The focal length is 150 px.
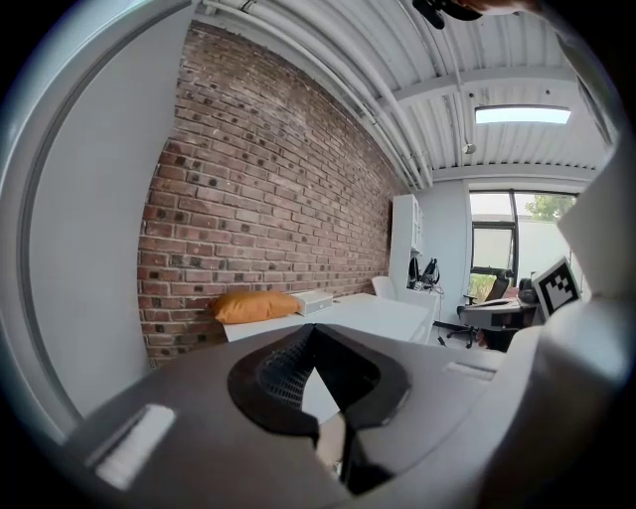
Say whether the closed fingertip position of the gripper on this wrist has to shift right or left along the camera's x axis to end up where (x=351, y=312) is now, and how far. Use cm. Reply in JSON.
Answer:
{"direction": "right", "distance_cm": 20.4}

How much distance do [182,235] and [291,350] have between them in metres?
0.672

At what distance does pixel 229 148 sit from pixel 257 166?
166 mm

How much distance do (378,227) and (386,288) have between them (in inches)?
27.44

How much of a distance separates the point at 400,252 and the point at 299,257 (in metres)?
1.375

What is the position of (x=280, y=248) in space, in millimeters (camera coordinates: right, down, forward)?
(-193, -28, 811)

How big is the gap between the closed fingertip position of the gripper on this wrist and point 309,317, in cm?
67.2

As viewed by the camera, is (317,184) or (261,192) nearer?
(261,192)

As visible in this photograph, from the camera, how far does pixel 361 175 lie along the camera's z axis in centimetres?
134.0

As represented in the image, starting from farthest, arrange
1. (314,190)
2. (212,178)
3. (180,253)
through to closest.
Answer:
(314,190)
(212,178)
(180,253)

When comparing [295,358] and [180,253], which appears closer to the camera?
[295,358]

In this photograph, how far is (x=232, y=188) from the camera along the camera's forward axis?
0.607 meters

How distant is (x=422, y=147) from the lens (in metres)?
1.849

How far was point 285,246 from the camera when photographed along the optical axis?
0.832 meters

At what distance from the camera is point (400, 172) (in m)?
2.157

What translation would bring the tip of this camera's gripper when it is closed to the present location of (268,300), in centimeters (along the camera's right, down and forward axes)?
(-20.7, 14.8, 49.5)

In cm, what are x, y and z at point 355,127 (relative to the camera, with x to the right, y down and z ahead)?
(40.7, -130.0, 126.5)

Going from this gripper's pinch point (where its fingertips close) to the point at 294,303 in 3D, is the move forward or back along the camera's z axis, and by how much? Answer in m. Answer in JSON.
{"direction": "forward", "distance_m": 0.564}

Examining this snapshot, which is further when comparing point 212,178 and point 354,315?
point 354,315

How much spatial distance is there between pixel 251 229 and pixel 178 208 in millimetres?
336

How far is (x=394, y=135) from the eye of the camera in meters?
1.373

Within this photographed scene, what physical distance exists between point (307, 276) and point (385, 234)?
1.306 m

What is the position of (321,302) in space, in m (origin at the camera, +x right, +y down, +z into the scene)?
(0.031, 0.277, 0.815)

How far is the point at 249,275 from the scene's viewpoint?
701mm

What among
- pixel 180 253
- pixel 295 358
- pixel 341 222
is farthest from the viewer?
pixel 341 222

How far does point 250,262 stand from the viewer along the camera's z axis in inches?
27.59

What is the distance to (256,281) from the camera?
0.728 m
